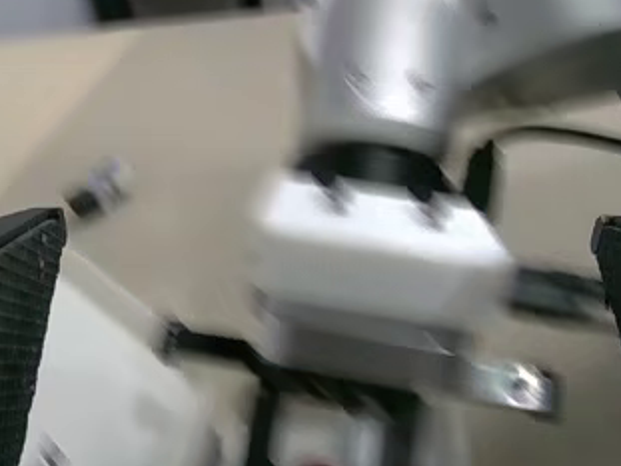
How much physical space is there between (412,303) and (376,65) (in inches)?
3.27

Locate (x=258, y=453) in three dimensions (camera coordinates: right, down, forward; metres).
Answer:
(-0.014, 0.059, 0.212)

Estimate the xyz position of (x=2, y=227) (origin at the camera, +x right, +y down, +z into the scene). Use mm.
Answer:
(-35, -1, 89)

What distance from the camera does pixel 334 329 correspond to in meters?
0.185

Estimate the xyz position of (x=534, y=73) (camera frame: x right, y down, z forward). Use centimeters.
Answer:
(6.9, -5.0, 24.3)

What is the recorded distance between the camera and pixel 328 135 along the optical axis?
0.219 metres

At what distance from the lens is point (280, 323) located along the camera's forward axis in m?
0.187

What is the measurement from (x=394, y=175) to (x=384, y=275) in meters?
0.040

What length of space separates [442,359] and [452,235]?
0.030 meters

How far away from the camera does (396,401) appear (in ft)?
0.661

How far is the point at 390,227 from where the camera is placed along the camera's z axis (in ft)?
0.578

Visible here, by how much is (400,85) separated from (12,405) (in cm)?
16.4

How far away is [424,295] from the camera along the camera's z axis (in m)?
0.173

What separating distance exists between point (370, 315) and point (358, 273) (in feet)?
0.039

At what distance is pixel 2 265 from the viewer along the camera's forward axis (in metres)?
0.080

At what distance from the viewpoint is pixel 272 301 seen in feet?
0.599

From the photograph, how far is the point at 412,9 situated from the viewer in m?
0.238
